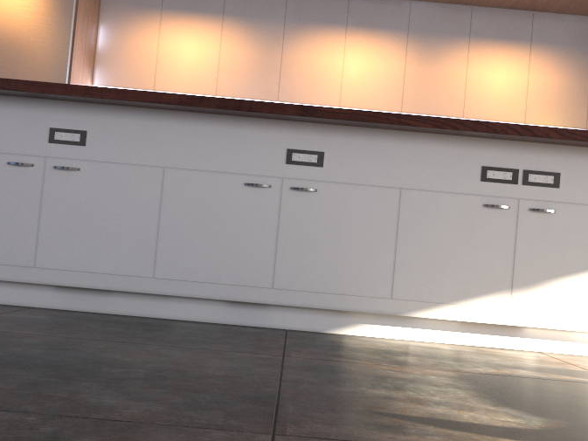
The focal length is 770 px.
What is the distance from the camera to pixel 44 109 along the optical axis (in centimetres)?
339

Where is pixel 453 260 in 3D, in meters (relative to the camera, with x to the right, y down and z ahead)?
(0.69, 0.17, 3.35)

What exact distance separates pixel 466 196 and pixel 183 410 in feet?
7.20

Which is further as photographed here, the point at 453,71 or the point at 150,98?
the point at 453,71

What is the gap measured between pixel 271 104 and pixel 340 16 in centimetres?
309

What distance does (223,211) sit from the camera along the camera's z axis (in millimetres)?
3363

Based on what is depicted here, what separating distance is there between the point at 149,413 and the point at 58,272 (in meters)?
2.10

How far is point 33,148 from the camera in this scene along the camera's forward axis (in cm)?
338

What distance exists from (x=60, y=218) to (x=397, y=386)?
6.32 ft

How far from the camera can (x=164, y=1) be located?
6120 mm

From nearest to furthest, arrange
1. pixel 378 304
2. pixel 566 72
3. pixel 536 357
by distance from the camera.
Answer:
pixel 536 357
pixel 378 304
pixel 566 72

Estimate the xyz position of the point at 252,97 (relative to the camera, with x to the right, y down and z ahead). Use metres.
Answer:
(-0.33, -0.96, 6.08)

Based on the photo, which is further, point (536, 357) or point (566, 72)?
point (566, 72)

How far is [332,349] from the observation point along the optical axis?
2.73 m

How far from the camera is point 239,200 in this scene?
3.37 meters

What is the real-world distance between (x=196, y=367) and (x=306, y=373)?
30 centimetres

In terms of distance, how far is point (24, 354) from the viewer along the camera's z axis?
77.6 inches

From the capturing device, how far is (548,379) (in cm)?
241

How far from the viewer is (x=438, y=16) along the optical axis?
6.11m

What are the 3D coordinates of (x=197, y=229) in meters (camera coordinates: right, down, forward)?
(-0.42, 0.04, 3.36)

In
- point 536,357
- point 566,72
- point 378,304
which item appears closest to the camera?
point 536,357

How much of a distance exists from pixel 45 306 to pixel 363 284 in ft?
4.57

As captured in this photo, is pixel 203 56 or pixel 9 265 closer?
pixel 9 265
